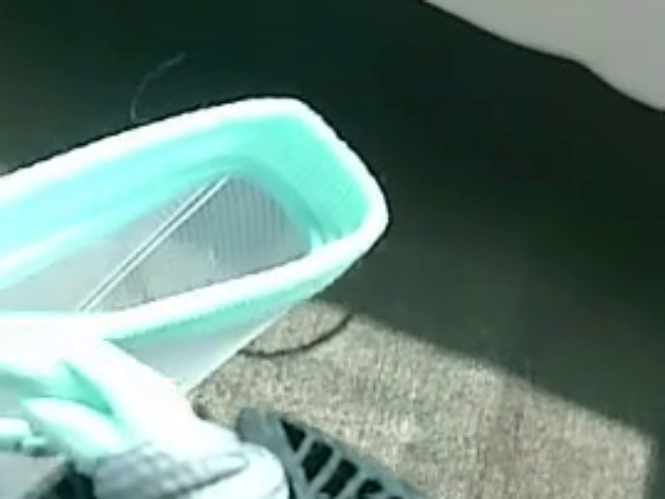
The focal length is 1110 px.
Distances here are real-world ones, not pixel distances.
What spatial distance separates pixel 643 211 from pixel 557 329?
0.081 m

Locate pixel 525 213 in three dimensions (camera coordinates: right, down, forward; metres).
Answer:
(0.081, -0.015, 0.469)

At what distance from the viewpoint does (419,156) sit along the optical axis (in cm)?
46.8

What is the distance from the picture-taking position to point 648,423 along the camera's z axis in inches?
17.06

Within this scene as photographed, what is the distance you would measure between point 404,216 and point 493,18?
0.114 meters

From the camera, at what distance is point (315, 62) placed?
1.568 feet

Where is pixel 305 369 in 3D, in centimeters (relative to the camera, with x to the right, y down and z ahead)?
(-1.0, 4.4, 40.3)

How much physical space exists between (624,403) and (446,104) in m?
0.149

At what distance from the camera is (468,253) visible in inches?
17.69

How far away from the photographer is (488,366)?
16.74 inches

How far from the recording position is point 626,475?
0.418 metres

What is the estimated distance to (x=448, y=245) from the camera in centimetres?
44.9

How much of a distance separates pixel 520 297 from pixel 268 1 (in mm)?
170

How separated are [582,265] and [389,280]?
8.7cm

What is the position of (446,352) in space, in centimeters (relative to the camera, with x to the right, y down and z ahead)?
(4.3, 3.9, 42.3)

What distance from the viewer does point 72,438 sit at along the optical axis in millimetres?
114

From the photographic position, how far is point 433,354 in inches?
16.57

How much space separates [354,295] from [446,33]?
0.493ft
